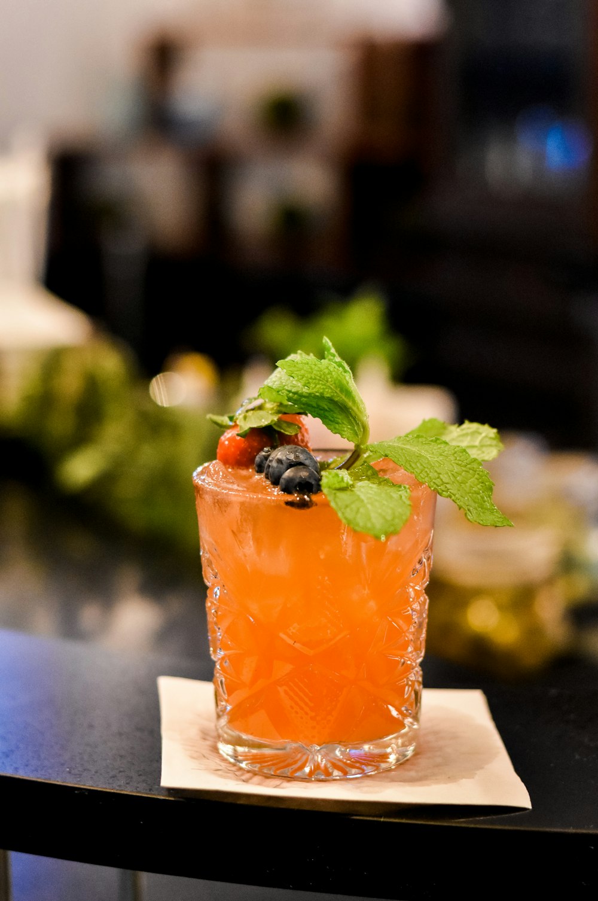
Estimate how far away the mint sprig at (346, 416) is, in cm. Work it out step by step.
Opposite edges: (258, 394), (512, 524)
Physical size ≈ 9.8 cm
Size in the image = √((512 - 258)² + (524 - 394)²) = 285 px
Focal length ≈ 2020 px
Depth = focal length × physical size / size in the image = 2020 × 9.8 / 285 = 69.5 cm
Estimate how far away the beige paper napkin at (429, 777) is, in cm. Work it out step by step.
Opposite edges: (162, 739), (507, 753)
Physical size ≈ 12.0 cm
Size in the image = √((507 - 162)² + (753 - 739)²) = 345 px
Depth = focal length × physical size / size in the image = 2020 × 12.0 / 345 = 70.3 cm
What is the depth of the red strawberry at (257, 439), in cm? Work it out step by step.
Opposite edges: (216, 452), (309, 434)
Physical size ≈ 3.4 cm
Size in the image = √((309 - 216)² + (452 - 434)²) = 95 px
Depth = focal length × physical size / size in the image = 2020 × 3.4 / 95 = 72.3 cm
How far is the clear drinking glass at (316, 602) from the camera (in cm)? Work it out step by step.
Opposite edges: (316, 494), (314, 779)
Physical size ≈ 9.9 cm
Size in the image = √((316 - 314)² + (779 - 494)²) = 285 px
Depth = focal length × physical size / size in the image = 2020 × 9.9 / 285 = 70.2 cm
